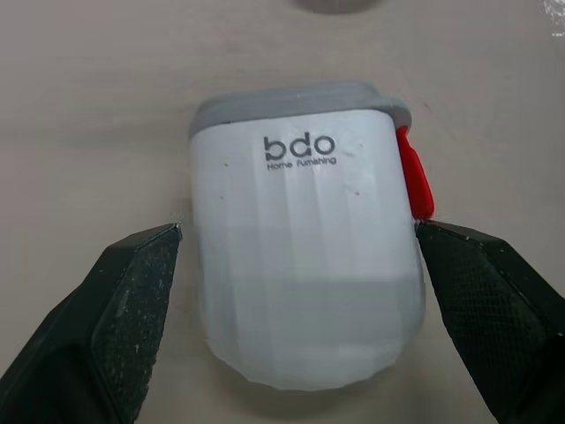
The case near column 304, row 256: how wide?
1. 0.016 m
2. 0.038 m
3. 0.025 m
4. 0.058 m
4.
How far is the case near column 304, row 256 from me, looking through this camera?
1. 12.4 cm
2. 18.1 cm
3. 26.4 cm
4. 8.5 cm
4.
